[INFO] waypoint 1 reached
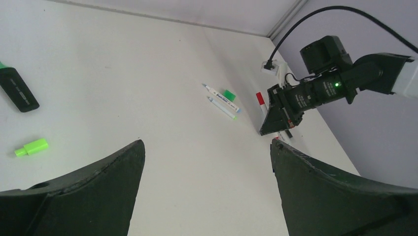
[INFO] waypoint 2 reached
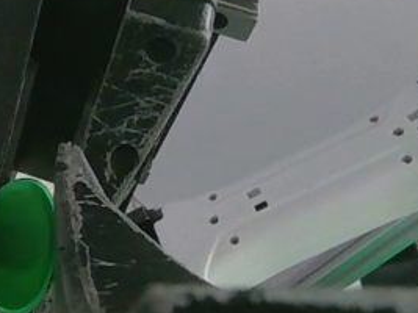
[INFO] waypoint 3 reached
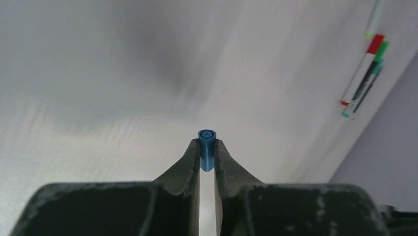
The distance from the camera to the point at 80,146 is 13 cm.
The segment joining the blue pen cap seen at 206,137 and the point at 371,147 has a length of 70 cm.
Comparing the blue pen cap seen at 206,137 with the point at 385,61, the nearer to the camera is the blue pen cap seen at 206,137.
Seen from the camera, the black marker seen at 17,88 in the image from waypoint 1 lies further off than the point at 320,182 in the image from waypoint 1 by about 23 cm.
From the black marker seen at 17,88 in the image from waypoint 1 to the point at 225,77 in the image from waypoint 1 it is 44 cm.
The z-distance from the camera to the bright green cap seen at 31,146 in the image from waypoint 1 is 29 cm.
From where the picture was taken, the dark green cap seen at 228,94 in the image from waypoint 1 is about 54 cm away.
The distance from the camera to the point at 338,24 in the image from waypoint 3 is 25 cm.
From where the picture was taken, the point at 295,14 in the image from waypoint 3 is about 20 cm away.
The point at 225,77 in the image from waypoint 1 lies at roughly 59 cm from the camera.
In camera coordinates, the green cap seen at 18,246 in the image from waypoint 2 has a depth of 11 cm.
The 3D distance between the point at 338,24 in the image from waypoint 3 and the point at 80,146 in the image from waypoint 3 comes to 30 cm.
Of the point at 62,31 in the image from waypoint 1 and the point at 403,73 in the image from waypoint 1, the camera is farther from the point at 62,31 in the image from waypoint 1.
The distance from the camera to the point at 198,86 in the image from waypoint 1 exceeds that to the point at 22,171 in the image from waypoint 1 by 24 cm.
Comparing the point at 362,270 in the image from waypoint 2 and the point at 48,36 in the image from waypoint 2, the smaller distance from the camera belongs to the point at 48,36 in the image from waypoint 2.
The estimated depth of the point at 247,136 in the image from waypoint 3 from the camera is 24 cm.
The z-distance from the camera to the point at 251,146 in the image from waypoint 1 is 50 cm.
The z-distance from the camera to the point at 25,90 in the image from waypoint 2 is 17 cm.
